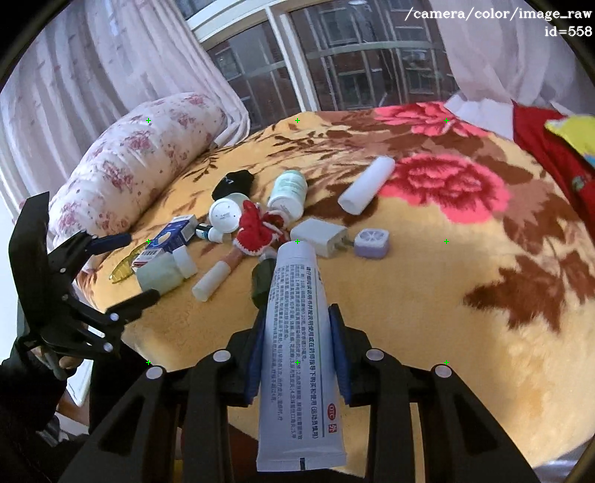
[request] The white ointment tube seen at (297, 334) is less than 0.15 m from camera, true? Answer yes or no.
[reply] Yes.
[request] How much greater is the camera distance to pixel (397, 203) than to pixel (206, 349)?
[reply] 0.098 m.
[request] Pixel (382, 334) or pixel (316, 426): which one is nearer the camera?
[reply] Pixel (316, 426).
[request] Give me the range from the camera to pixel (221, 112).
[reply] 0.649 m.
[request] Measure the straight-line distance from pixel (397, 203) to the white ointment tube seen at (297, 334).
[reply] 0.234 m.
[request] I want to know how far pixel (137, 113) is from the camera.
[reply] 0.469 m.
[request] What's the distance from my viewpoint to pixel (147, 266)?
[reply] 0.215 m.
